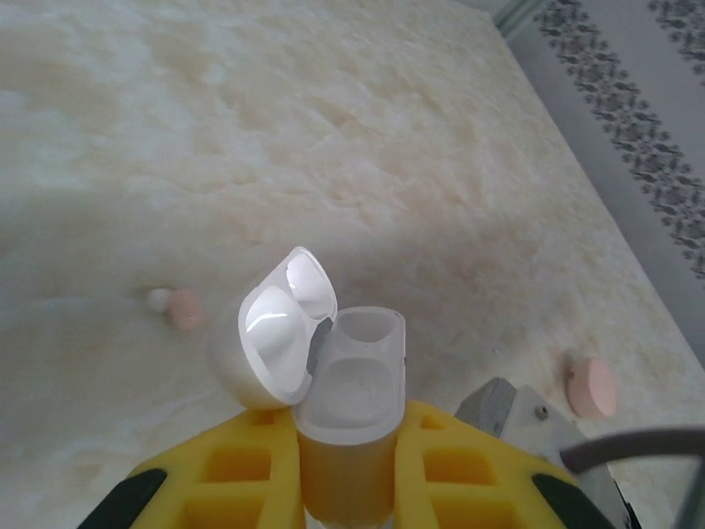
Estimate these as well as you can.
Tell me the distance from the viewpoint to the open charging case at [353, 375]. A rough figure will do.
0.09 metres
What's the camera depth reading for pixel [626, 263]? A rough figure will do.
0.62 metres
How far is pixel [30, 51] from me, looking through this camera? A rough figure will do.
0.24 metres
